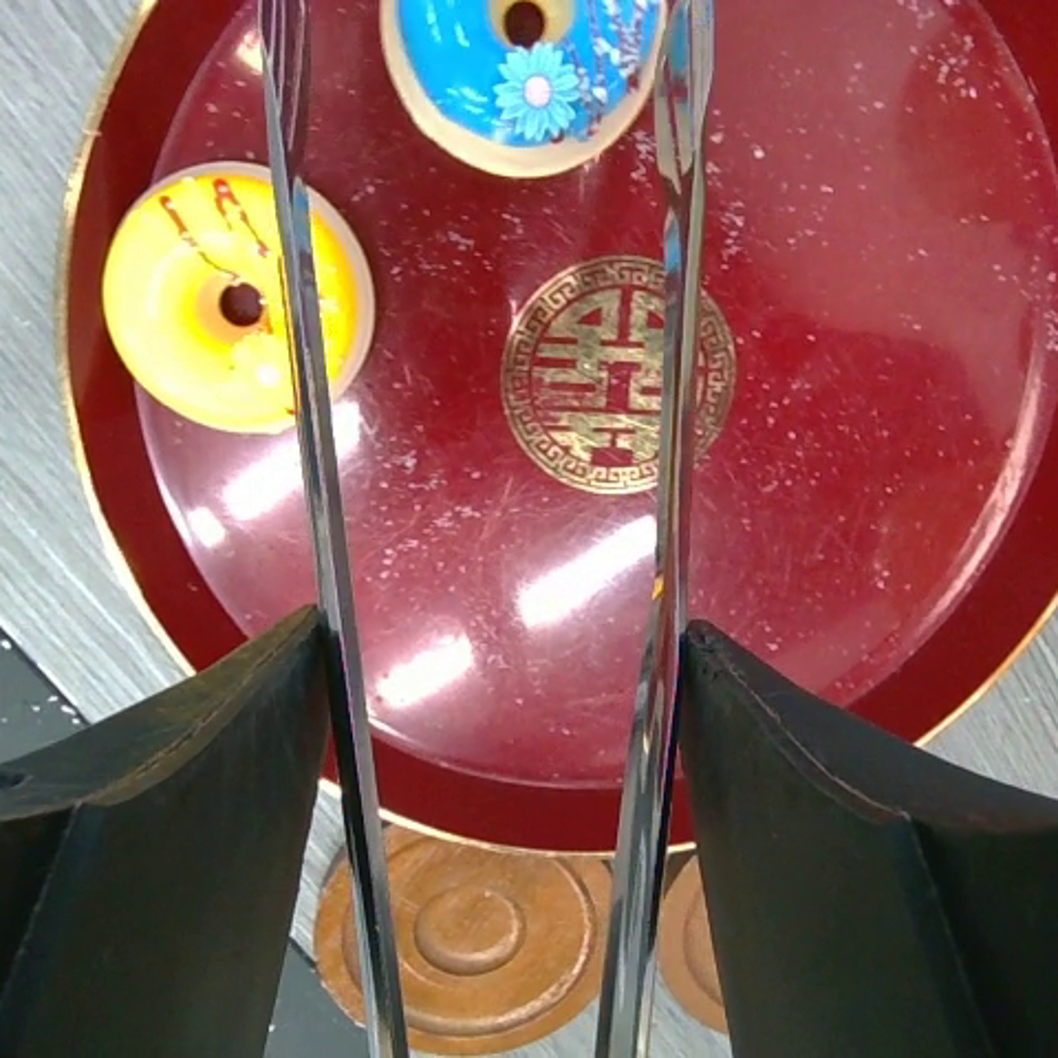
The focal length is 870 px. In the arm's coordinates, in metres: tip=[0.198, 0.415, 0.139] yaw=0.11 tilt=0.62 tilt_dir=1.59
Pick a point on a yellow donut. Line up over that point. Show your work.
Yellow donut: pixel (192, 276)
Spot straight below the gripper: (483, 491)
Error right in the image ≈ -0.073 m
Error up in the image ≈ 0.061 m
Image right, in the arm's axes = (cos(yaw), sin(yaw)) = (cos(0.11), sin(0.11)) = (0.994, 0.110)
Image up, in the arm's axes = (-sin(yaw), cos(yaw)) = (-0.110, 0.994)
Move = error right * image right + error up * image up = -0.073 * (0.994, 0.110) + 0.061 * (-0.110, 0.994) = (-0.079, 0.053) m
Target = tip + move = (0.198, 0.415) + (-0.079, 0.053) = (0.119, 0.468) m
Length of the move = sqrt((-0.079)^2 + 0.053^2) = 0.095 m
Lined up to begin with (within 0.02 m)? 0.095 >= 0.02, so no
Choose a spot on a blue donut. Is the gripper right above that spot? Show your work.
Blue donut: pixel (501, 100)
Spot straight below the gripper: (483, 491)
Error right in the image ≈ 0.003 m
Error up in the image ≈ 0.101 m
Image right, in the arm's axes = (cos(yaw), sin(yaw)) = (cos(0.11), sin(0.11)) = (0.994, 0.110)
Image up, in the arm's axes = (-sin(yaw), cos(yaw)) = (-0.110, 0.994)
Move = error right * image right + error up * image up = 0.003 * (0.994, 0.110) + 0.101 * (-0.110, 0.994) = (-0.008, 0.101) m
Target = tip + move = (0.198, 0.415) + (-0.008, 0.101) = (0.190, 0.516) m
Length of the move = sqrt((-0.008)^2 + 0.101^2) = 0.101 m
Lined up (within 0.02 m)? 0.101 >= 0.02, so no
